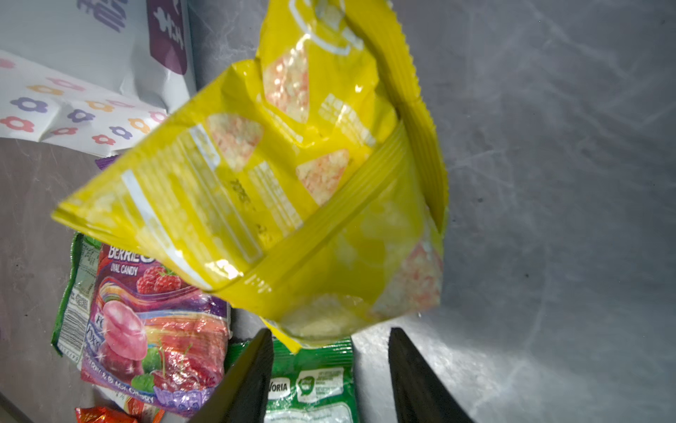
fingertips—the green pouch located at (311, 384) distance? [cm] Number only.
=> 5.7
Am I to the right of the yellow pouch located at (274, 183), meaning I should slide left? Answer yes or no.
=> yes
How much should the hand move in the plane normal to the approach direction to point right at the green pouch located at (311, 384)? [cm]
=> 0.9 to the left, then 5.5 down
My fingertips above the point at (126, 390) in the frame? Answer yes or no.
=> yes
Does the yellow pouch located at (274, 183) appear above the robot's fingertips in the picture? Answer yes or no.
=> yes
